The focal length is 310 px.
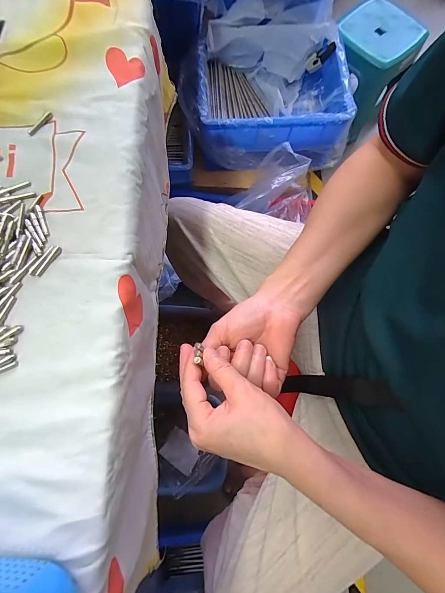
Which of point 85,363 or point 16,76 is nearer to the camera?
point 85,363

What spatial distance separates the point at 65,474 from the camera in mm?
209

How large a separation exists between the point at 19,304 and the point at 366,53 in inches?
45.59

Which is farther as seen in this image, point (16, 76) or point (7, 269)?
point (16, 76)

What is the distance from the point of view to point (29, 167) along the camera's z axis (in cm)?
26.2

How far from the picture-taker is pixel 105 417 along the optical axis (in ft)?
0.721

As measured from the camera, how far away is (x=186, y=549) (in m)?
0.760

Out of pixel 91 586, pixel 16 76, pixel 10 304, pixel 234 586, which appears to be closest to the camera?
pixel 91 586

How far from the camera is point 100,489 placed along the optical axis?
210mm

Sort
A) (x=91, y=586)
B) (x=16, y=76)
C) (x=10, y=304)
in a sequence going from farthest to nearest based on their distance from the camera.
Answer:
(x=16, y=76) > (x=10, y=304) > (x=91, y=586)

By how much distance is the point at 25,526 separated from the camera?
0.199 m

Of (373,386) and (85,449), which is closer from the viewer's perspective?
(85,449)

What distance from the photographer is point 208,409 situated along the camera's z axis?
0.235m

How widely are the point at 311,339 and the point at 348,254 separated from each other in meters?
0.143

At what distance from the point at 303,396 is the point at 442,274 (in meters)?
0.287

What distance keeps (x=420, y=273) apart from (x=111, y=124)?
0.942 ft

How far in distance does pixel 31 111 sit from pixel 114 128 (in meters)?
0.083

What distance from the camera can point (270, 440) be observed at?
0.218m

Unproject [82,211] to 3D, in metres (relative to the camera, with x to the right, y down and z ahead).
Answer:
(-0.120, -0.074, 0.255)

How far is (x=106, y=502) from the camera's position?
0.689 feet

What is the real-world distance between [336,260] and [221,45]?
896mm

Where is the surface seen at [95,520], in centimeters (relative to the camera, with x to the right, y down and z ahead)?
(-8.6, 15.0, 20.4)

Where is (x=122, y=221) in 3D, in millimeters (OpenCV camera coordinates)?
(-87, -65, 257)
